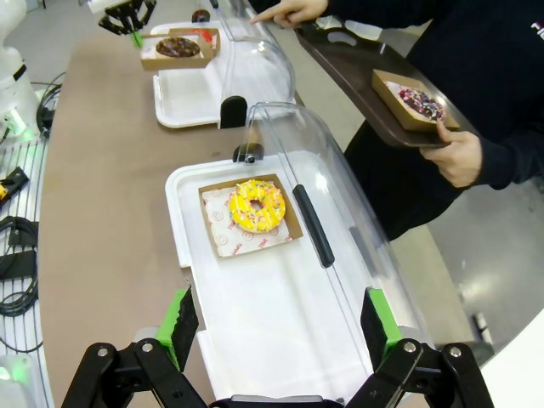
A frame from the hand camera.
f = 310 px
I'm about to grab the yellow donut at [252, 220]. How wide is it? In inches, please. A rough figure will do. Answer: 4
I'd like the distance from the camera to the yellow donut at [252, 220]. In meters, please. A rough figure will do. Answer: 0.49
